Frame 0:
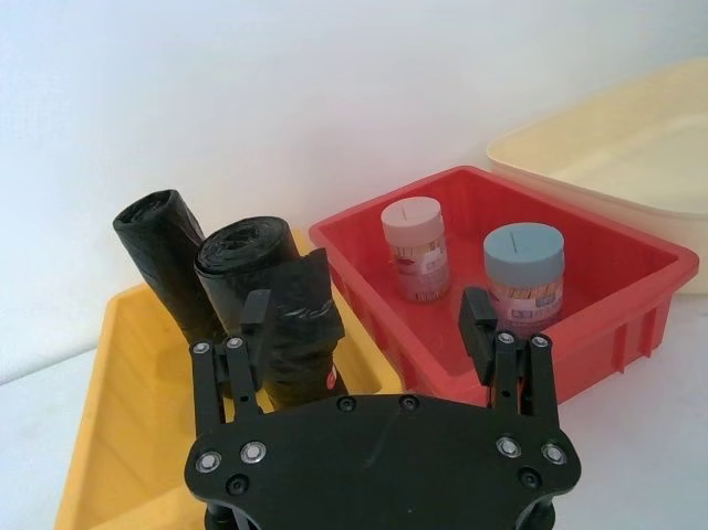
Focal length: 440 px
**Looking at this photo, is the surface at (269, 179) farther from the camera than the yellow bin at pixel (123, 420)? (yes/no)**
Yes.

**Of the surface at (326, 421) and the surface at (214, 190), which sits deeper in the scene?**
The surface at (214, 190).

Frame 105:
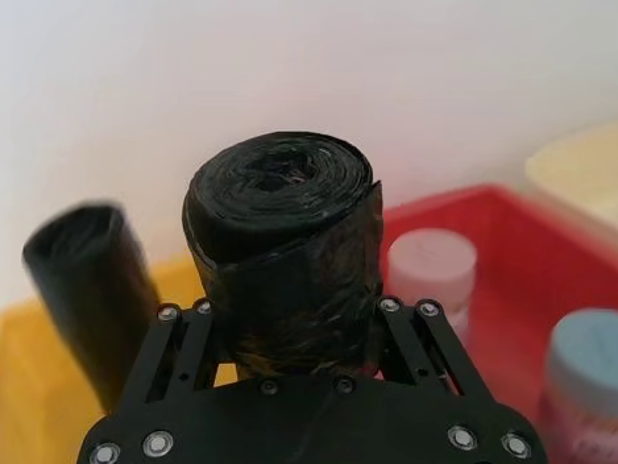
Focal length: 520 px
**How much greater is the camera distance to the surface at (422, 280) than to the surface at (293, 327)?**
Approximately 18.5 cm.

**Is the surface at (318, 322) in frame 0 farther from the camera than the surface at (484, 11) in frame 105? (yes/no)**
No.

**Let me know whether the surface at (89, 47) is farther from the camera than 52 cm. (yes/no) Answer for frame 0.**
No.

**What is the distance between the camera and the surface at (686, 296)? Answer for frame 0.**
Approximately 36.3 cm.

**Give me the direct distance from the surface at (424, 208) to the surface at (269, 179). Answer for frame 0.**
Approximately 15.5 cm.

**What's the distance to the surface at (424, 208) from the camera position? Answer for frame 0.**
Approximately 39.0 cm.

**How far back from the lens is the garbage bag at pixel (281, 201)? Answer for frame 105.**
Approximately 12.7 cm.

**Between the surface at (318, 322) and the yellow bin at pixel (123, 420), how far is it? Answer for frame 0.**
Approximately 19.6 cm.

